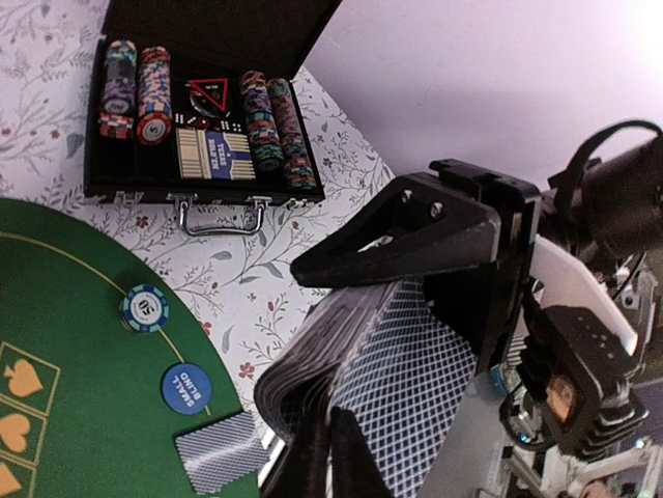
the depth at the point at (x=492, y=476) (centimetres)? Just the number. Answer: 56.7
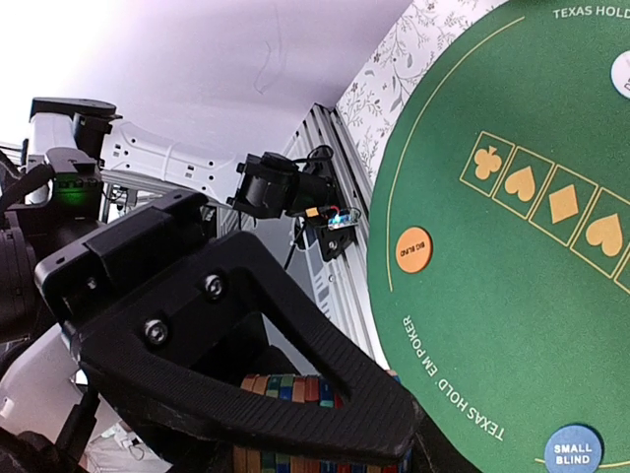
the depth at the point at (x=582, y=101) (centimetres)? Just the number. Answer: 20.4
